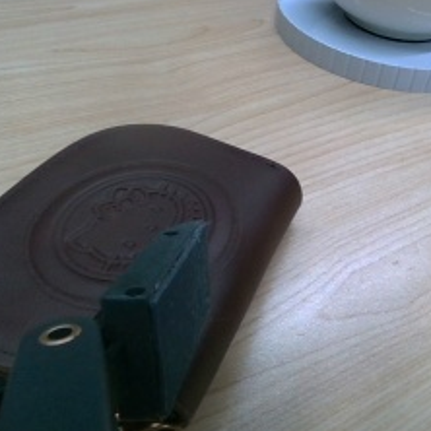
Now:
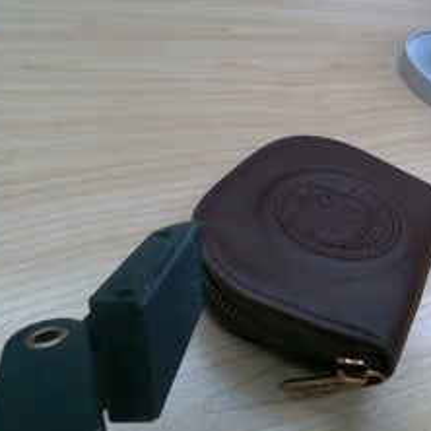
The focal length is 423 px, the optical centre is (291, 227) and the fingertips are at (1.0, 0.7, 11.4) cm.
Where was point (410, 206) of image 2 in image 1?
[235, 193]
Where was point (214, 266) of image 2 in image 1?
out of view
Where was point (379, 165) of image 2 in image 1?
[209, 147]
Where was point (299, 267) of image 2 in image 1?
[67, 304]
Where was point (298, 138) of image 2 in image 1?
[112, 131]
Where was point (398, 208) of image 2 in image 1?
[217, 199]
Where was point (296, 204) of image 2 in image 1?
[83, 220]
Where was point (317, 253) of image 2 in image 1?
[96, 281]
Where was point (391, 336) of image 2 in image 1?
[188, 372]
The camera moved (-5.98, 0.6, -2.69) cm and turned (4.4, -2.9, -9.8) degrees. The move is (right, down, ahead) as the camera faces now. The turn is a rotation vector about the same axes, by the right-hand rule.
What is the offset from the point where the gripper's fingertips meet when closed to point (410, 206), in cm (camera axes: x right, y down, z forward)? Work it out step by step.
In image 1: (235, 193)
Lens distortion: small
Corrected for the turn = (235, 193) rotated by (-4.4, 2.9, 9.8) degrees = (261, 218)
Shift in x = 261 − 410 = -149 px
Pixels from centre = 261 − 291 = -30 px
Depth = (focal length × move right − pixels from centre × move ahead) / shift = (423 × (-5.98) − (-30) × (-2.69)) / (-149) = (-2529.54 − 80.7) / (-149) = -2610.24 / (-149) = 17.5 cm
Right of the camera = (x − centre x) × depth / focal length = (410 − 291) × 17.5 / 423 = 4.9 cm
Down from the camera = (y − centre y) × depth / focal length = (206 − 227) × 17.5 / 423 = -0.9 cm
From the fingertips = (right, down, depth) − fingertips = (4.9, -0.9, 17.5) − (1.0, 0.7, 11.4) = (3.9, -1.6, 6.1) cm
Is that point where the fingertips would close? no
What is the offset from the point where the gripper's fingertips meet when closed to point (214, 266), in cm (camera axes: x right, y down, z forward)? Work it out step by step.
In image 1: out of view, so can't triangulate
Depth by eye ≈ 13.2 cm
Right of the camera = (x − centre x) × depth / focal length = (214 − 291) × 13.2 / 423 = -2.4 cm
Down from the camera = (y − centre y) × depth / focal length = (266 − 227) × 13.2 / 423 = 1.2 cm
From the fingertips = (right, down, depth) − fingertips = (-2.4, 1.2, 13.2) − (1.0, 0.7, 11.4) = (-3.4, 0.5, 1.8) cm
Is that point where the fingertips would close? no
